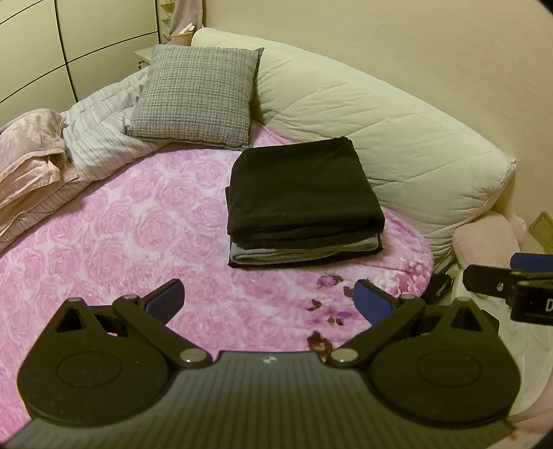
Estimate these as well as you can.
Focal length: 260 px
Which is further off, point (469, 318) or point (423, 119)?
point (423, 119)
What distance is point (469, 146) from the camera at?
42.6 cm
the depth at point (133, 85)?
82.6 cm
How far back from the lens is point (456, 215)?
48.0 cm
